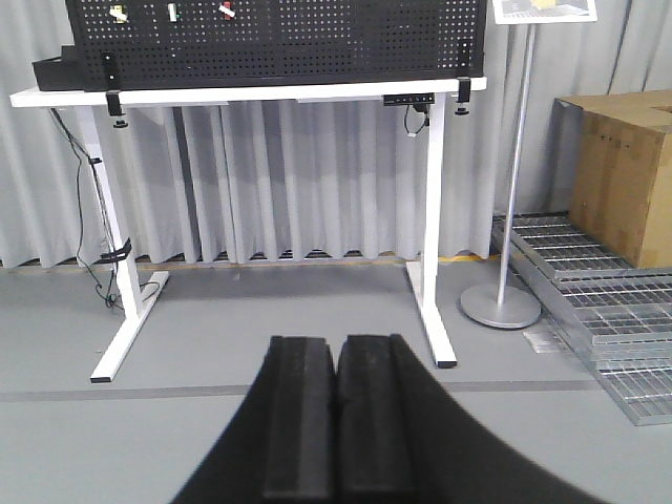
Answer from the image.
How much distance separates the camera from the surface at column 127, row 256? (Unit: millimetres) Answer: 1764 mm
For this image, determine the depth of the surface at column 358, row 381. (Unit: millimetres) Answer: 98 mm
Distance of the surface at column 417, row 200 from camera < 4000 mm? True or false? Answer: true
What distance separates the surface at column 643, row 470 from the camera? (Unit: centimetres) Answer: 121.1 cm
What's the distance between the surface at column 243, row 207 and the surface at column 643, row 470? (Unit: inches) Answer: 62.9 in
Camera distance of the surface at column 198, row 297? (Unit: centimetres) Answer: 202.3 cm
